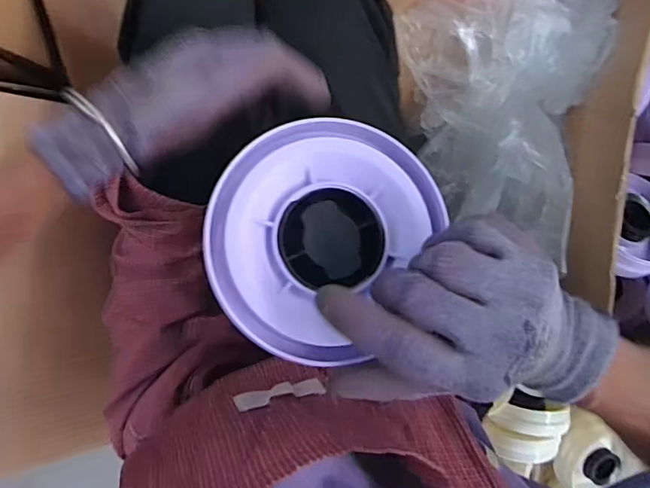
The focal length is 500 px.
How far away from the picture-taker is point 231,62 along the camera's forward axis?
0.29m

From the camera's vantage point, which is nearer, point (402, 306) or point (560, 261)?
point (402, 306)

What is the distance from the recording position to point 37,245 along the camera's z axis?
0.53 meters

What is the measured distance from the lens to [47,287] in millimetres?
547

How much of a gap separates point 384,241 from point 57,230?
1.372ft

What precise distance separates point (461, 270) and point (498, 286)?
0.70 inches

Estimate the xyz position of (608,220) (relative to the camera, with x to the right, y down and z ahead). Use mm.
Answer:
(306, -26, 535)

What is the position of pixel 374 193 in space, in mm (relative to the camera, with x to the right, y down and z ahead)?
(27, -28, 276)

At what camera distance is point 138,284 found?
447 millimetres

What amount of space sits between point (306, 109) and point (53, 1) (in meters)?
0.42

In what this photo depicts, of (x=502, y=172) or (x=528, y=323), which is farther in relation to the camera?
(x=502, y=172)

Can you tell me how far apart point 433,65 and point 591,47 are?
0.570ft

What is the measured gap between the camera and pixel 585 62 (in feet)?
1.85

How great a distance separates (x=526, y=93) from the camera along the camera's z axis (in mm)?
563

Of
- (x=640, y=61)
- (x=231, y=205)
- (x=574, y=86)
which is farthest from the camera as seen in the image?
(x=574, y=86)

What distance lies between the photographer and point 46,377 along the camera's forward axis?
55.8cm

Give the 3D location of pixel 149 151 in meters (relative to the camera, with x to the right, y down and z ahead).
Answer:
(-0.104, -0.055, 0.293)

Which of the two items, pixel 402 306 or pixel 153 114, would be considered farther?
pixel 153 114

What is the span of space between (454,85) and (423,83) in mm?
43

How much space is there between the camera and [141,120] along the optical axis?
0.916ft

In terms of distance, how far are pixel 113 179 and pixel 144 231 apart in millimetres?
52

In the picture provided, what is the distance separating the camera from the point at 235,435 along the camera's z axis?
0.997ft

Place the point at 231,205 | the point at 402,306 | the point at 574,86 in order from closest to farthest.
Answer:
the point at 402,306 → the point at 231,205 → the point at 574,86
